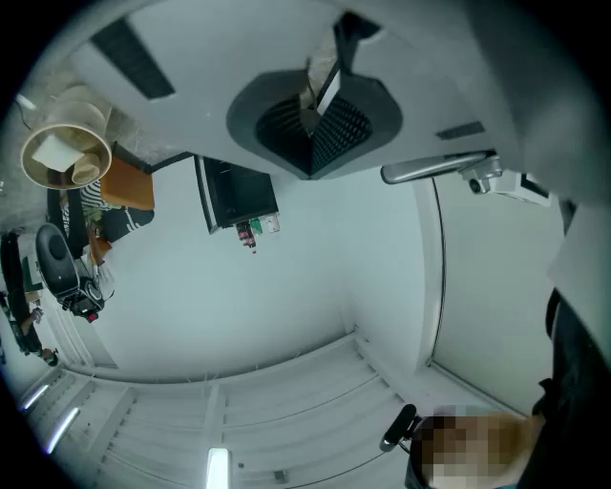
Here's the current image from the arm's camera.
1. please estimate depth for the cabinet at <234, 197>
1062 mm.
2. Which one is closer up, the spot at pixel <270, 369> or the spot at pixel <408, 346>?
The spot at pixel <408, 346>.
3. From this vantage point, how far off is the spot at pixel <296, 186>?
1513 mm.
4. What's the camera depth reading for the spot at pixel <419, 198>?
651 mm.
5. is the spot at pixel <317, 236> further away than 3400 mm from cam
No.
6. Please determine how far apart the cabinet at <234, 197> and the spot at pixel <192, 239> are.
682 mm.
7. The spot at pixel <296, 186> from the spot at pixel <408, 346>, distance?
1886 mm.
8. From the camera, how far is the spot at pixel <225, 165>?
966 mm.
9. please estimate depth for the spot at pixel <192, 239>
1235 mm.
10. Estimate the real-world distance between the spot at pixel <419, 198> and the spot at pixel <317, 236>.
1098 mm.
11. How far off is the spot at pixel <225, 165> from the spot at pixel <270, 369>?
2161 mm.
